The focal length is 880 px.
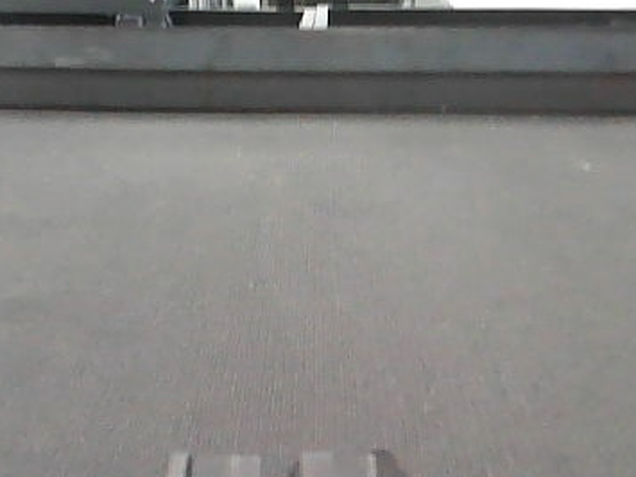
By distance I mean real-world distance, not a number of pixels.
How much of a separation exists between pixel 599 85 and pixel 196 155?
408 mm

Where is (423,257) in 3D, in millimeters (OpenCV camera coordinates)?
(67, 12, 564)

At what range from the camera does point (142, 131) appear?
83.3 centimetres

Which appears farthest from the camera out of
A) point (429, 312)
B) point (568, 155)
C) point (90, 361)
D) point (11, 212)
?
point (568, 155)

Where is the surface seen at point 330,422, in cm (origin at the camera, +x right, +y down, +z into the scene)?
(0.6, 8.1, 38.7)

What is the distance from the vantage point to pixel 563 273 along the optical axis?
543 mm

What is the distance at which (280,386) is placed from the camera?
0.416 meters

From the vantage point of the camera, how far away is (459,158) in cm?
76.2

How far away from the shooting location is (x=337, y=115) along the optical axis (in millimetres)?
895

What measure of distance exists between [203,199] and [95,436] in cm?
30.9

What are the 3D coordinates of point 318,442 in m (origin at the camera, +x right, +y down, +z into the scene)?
(0.000, 0.087, 0.374)

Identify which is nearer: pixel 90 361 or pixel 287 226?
pixel 90 361

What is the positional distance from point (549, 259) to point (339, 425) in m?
0.234

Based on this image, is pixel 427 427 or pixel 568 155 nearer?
pixel 427 427

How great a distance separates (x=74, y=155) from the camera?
759 mm

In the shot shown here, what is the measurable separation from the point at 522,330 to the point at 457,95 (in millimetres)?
465

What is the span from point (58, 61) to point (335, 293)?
50.9cm

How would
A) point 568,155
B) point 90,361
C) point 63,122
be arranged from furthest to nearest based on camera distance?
1. point 63,122
2. point 568,155
3. point 90,361

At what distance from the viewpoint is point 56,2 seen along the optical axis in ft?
5.153

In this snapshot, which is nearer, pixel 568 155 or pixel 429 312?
pixel 429 312

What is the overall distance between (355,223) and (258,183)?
0.361ft

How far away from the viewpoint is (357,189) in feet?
2.264

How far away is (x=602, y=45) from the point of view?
879 millimetres
